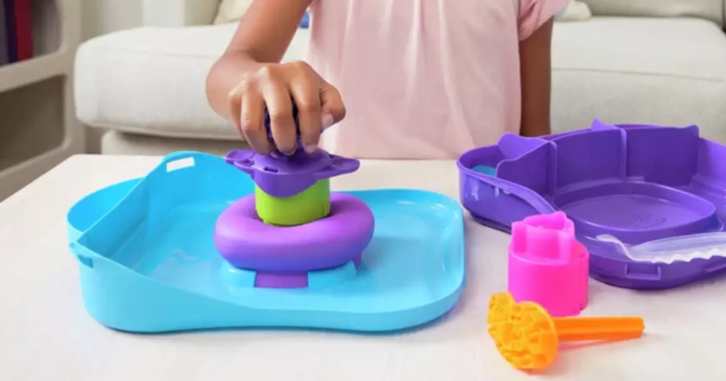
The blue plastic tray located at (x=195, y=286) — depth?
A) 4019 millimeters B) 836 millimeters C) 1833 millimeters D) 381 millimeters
B)
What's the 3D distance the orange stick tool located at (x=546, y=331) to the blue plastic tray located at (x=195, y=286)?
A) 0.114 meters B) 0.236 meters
B)
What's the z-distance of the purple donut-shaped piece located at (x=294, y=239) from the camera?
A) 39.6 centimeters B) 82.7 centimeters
B)
